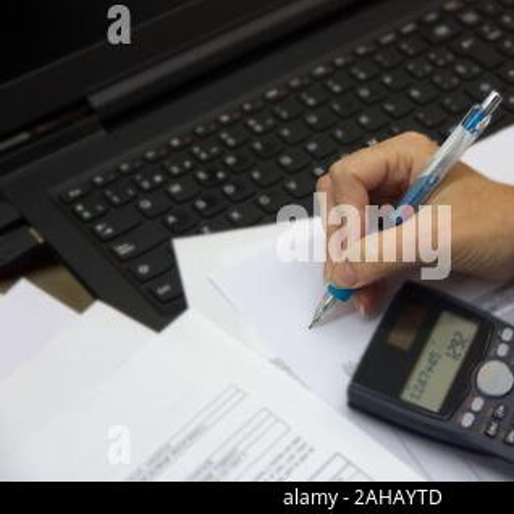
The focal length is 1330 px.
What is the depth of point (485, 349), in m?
0.610
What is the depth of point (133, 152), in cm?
69.8
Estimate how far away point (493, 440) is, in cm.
58.4
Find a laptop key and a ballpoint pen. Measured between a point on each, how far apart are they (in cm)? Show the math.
Laptop key: pixel (138, 241), depth ~ 65.5 cm
Ballpoint pen: pixel (425, 181), depth ~ 61.9 cm
Offset in the image plane ~ 14.3 cm
Depth offset = 65.5 - 61.9 = 3.6 cm
Distance = sqrt(offset in the image plane**2 + depth offset**2) = sqrt(14.3**2 + 3.6**2) = 14.7 cm
